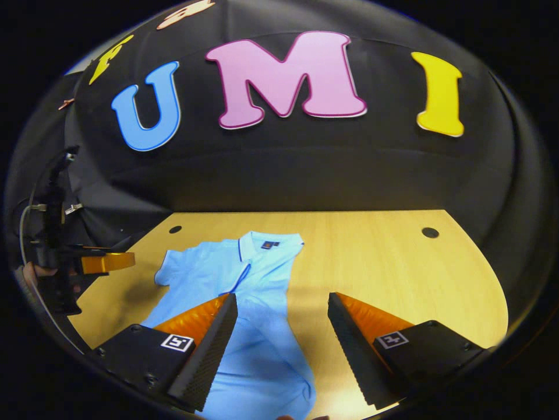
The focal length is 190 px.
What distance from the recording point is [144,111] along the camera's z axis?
1.349 feet

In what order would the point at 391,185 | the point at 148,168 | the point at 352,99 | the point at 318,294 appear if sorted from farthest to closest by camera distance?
the point at 148,168
the point at 391,185
the point at 352,99
the point at 318,294

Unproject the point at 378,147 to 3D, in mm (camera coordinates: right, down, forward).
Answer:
(259, -187, 415)

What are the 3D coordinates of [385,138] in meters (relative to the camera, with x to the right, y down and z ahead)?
(0.271, -0.210, 0.394)

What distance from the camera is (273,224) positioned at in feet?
1.840

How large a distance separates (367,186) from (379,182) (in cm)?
4.0

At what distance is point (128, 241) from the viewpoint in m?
0.685

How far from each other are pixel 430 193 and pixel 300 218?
44.4 cm

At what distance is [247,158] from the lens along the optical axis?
0.508 meters

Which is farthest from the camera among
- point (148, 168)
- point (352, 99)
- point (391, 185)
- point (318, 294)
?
point (148, 168)

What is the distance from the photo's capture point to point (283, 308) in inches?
11.34

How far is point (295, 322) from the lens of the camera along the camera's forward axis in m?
0.259

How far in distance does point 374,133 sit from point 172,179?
2.213ft

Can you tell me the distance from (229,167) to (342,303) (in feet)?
1.685

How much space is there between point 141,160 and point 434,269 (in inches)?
37.87

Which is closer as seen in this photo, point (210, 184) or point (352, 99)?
point (352, 99)

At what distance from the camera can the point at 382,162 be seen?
1.440ft

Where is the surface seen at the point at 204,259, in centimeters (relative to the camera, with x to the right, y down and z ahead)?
(-19.5, 14.6, 44.4)

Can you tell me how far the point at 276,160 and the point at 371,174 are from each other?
269 millimetres

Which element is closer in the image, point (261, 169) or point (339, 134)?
point (339, 134)

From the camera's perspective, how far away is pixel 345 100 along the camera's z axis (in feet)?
1.163

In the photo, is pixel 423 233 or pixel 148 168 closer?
pixel 423 233

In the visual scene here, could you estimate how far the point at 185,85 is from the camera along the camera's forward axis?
14.43 inches
